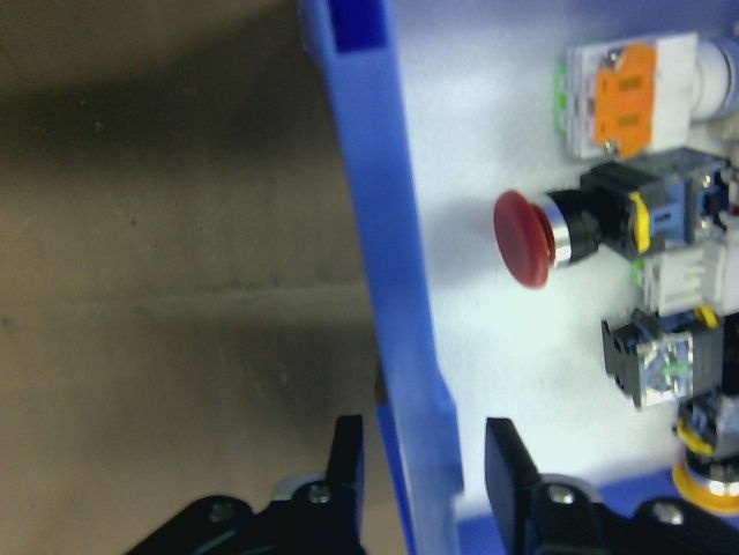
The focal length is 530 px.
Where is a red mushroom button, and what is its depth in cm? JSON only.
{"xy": [527, 238], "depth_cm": 20.0}
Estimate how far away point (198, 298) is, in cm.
24.0
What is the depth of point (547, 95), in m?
0.213
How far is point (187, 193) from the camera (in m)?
0.221
